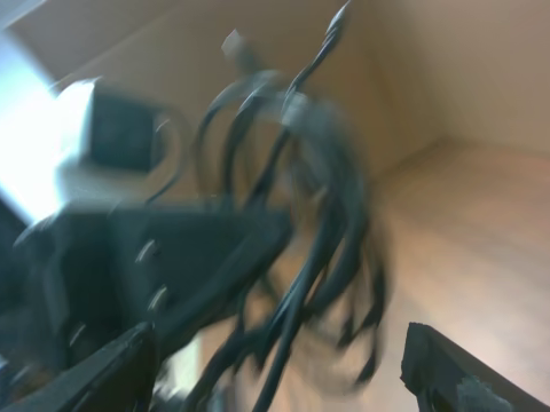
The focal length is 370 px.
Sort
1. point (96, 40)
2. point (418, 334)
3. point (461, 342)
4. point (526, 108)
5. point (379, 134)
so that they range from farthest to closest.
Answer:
point (379, 134) → point (96, 40) → point (526, 108) → point (461, 342) → point (418, 334)

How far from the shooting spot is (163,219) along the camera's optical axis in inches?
6.36

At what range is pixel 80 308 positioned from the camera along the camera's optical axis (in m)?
0.16

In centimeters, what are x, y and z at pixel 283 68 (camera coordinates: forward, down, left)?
(88.5, -33.0, -2.1)

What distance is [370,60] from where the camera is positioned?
908 millimetres

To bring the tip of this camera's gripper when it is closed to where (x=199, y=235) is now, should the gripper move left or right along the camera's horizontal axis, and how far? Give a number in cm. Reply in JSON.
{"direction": "left", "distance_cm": 3.3}

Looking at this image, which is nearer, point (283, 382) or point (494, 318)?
point (494, 318)

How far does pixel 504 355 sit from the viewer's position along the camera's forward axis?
44.3 centimetres

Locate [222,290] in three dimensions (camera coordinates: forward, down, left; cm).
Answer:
(15.2, 3.4, 2.1)

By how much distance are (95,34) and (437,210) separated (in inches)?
32.62

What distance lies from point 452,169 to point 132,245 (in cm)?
83.2

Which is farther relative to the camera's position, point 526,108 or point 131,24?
point 131,24

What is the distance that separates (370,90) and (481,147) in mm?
298

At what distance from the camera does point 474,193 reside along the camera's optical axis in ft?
2.40

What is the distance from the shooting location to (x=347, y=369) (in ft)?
1.80

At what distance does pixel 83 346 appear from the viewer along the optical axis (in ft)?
0.51

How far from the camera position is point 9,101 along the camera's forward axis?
1.84 metres

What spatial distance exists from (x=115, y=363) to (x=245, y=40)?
0.89 m

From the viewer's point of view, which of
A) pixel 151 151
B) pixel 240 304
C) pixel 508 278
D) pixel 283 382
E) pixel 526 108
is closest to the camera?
pixel 240 304

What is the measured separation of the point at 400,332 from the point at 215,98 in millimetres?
645

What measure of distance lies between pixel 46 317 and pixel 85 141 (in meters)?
0.08

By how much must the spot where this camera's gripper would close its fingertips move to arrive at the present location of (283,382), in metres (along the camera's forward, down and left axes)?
(0.495, 0.248, -0.011)

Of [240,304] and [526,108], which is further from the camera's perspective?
[526,108]

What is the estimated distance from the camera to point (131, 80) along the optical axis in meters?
0.86

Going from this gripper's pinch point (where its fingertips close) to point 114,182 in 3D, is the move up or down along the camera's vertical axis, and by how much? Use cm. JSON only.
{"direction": "up", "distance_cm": 4.7}

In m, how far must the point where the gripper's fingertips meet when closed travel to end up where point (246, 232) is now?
0.06

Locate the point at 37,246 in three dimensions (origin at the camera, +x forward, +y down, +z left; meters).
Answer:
(0.156, 0.017, 0.098)
